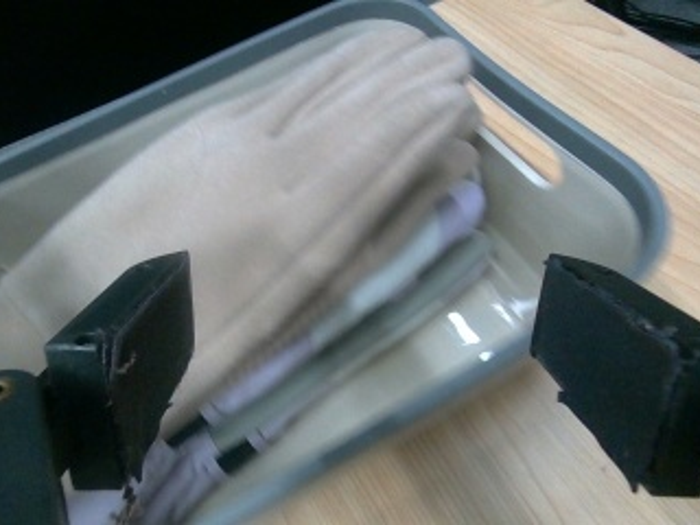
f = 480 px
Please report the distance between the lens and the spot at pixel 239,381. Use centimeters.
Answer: 17.5
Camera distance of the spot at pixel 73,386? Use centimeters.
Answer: 5.7
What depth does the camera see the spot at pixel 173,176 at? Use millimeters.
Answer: 169
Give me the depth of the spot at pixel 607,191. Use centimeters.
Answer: 18.1
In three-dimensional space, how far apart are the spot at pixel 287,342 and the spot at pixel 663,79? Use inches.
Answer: 11.9
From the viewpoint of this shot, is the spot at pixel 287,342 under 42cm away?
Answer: yep
